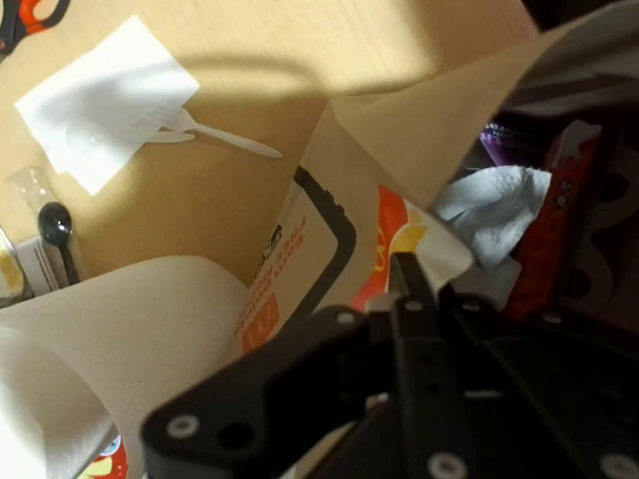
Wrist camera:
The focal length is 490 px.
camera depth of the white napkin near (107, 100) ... 20.6 inches
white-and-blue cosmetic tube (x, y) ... not found
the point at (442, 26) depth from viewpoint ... 18.7 inches
